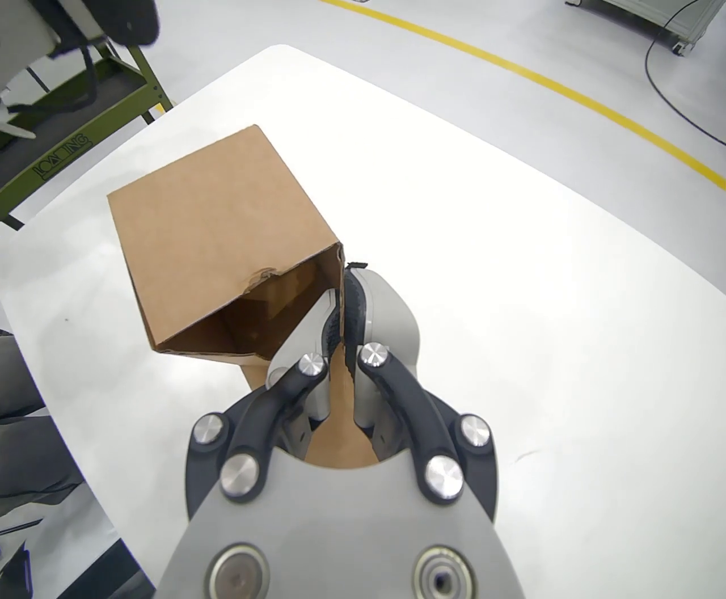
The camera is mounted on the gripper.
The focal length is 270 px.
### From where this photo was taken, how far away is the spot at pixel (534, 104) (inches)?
The camera is 51.9 in from the spot at pixel (534, 104).

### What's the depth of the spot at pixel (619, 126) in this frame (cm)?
The depth is 123.1 cm.

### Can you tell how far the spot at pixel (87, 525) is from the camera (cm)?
42.0 cm.

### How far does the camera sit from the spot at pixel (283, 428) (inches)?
About 2.8 in.

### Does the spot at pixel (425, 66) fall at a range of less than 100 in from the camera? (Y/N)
Y.

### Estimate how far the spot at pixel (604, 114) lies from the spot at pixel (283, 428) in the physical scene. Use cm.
Roughly 206.1 cm in a straight line.

